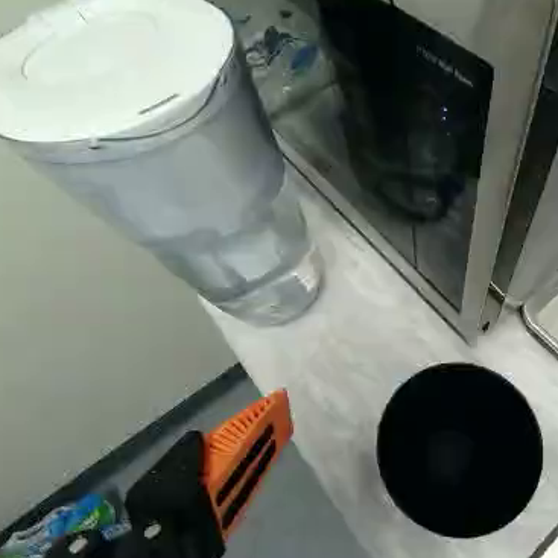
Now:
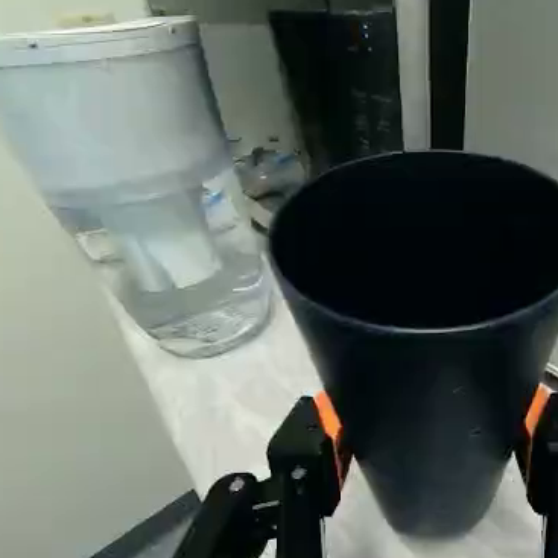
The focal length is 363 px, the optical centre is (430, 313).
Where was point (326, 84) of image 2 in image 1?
[391, 115]
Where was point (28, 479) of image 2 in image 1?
[111, 359]
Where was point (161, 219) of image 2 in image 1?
[235, 244]
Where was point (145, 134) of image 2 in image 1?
[216, 187]
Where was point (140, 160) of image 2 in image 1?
[214, 208]
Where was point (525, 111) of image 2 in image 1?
out of view
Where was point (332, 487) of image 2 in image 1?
on the gripper
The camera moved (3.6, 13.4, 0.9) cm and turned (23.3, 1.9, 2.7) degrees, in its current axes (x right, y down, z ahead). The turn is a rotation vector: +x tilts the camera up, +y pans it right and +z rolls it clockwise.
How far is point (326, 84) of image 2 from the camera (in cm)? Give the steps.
In image 1: (391, 115)
Lens distortion: small
With the camera's turn undone = (391, 115) rotated by (-23.3, -1.9, -2.7) degrees = (379, 281)
Shift in y = 281 - 84 = 197 px
Pixels from centre = 281 - 313 = -32 px
Depth = (focal length * move down - pixels from centre * move ahead) / shift = (363 * 13.4 - (-32) * 0.9) / 197 = (4864.2 - (-28.8)) / 197 = 4893 / 197 = 24.8 cm
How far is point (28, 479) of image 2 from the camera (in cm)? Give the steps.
In image 1: (111, 359)
Lens distortion: too large to triangulate
Depth ~ 70.3 cm
